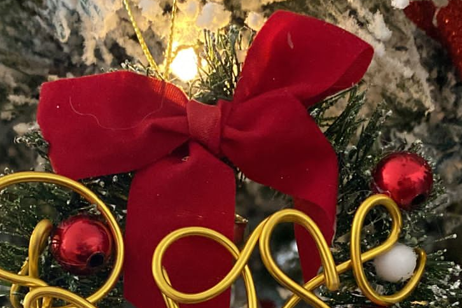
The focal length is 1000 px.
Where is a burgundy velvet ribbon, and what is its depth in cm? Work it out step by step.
Location: (207, 154)
Endpoints: (128, 203), (371, 53)
Span in the image = √((371 - 128)² + (203 - 53)²) = 286 px
Actual span ≈ 5.6 cm
Distance from the camera = focal length · actual span / span in the image = 1000 · 5.6 / 286 = 19.6 cm
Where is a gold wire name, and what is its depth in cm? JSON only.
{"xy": [261, 237], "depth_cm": 18.5}
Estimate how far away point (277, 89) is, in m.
0.196
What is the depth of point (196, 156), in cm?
19.4
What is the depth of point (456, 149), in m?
0.247
